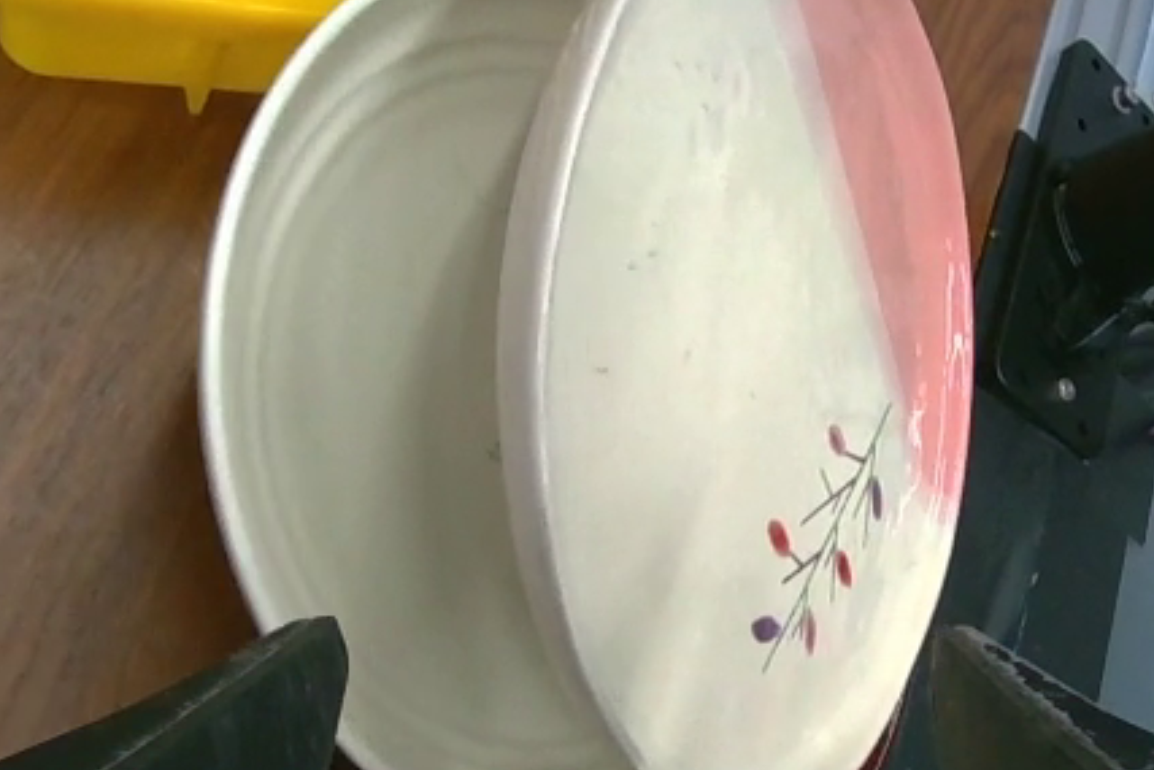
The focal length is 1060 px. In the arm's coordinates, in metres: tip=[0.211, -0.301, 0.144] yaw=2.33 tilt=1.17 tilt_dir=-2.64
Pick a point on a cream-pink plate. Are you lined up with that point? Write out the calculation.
Cream-pink plate: at (736, 301)
Where the gripper would land, going straight down: (564, 657)
Gap right in the image ≈ 0.039 m
Gap up in the image ≈ 0.073 m
Image right, in the arm's axes = (cos(yaw), sin(yaw)) = (cos(2.33), sin(2.33)) = (-0.688, 0.725)
Image up, in the arm's axes = (-sin(yaw), cos(yaw)) = (-0.725, -0.688)
Move = gap right × image right + gap up × image up = 0.039 × (-0.688, 0.725) + 0.073 × (-0.725, -0.688) = (-0.080, -0.022) m
Goal = tip + move = (0.211, -0.301) + (-0.080, -0.022) = (0.131, -0.323) m
Distance to move = √((-0.080)² + (-0.022)²) = 0.083 m
Lined up (within 0.02 m)? 0.083 ≥ 0.02, so no
